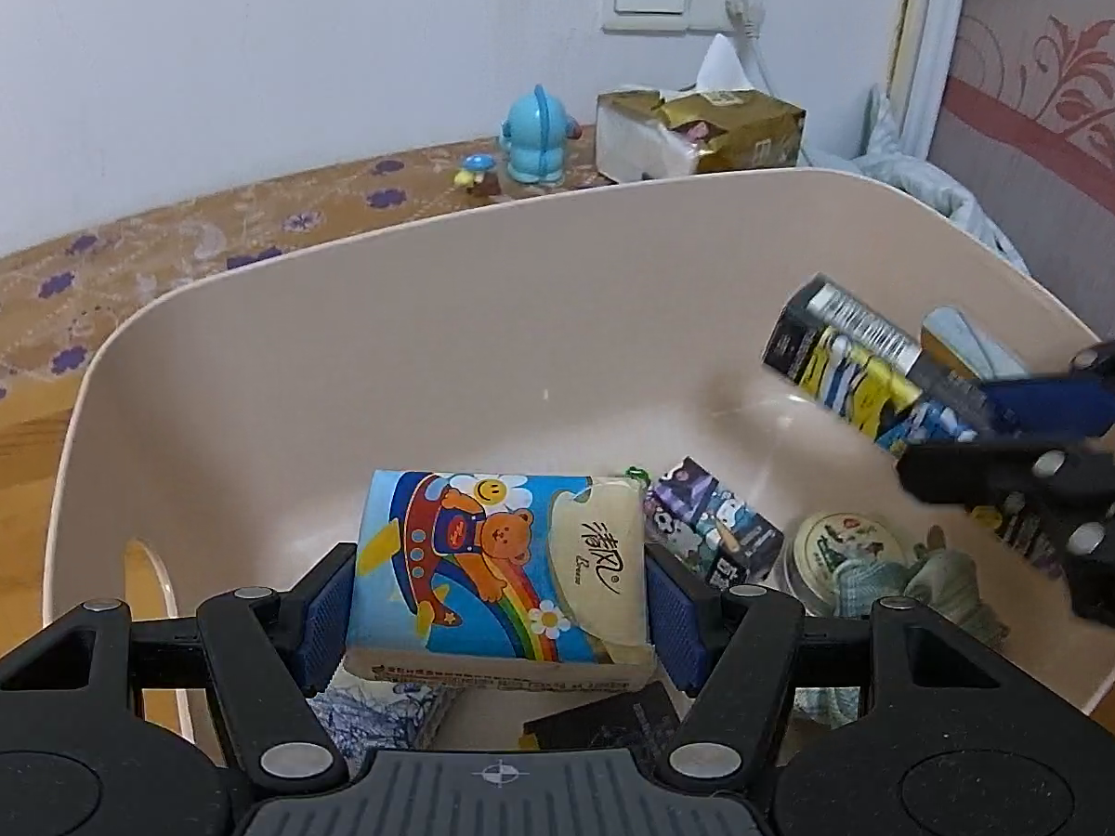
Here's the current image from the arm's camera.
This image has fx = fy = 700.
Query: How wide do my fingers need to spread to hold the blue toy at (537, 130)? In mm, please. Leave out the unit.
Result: 47
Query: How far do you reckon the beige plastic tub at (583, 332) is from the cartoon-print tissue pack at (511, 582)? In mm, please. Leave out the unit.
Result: 142
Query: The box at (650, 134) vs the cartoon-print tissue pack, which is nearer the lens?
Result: cartoon-print tissue pack
